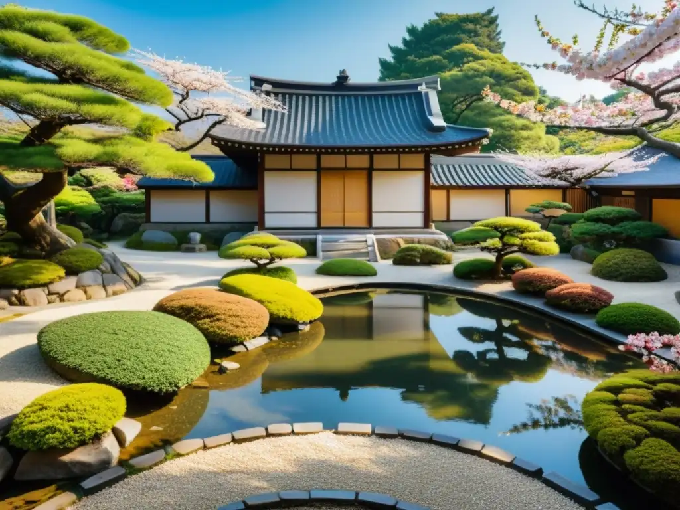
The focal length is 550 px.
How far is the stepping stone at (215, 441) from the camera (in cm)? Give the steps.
Opposite edges: (203, 443), (232, 437)
Real size ~ 24.0 cm
Size in pixels = sqrt((232 - 203)**2 + (443 - 437)**2) = 30 px
Depth = focal length * real size / size in pixels = 550 * 24.0 / 30 = 440.0 cm
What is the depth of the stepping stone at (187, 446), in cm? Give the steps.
Opposite edges: (172, 450), (203, 441)
Real size ~ 26.3 cm
Size in pixels = sqrt((203 - 172)**2 + (450 - 441)**2) = 32 px
Depth = focal length * real size / size in pixels = 550 * 26.3 / 32 = 452.0 cm
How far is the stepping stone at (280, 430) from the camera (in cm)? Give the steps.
Opposite edges: (266, 430), (291, 428)
Real size ~ 22.0 cm
Size in pixels = sqrt((291 - 266)**2 + (430 - 428)**2) = 25 px
Depth = focal length * real size / size in pixels = 550 * 22.0 / 25 = 484.0 cm
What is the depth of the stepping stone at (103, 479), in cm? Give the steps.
Opposite edges: (82, 490), (124, 468)
Real size ~ 34.4 cm
Size in pixels = sqrt((124 - 82)**2 + (490 - 468)**2) = 47 px
Depth = focal length * real size / size in pixels = 550 * 34.4 / 47 = 402.6 cm
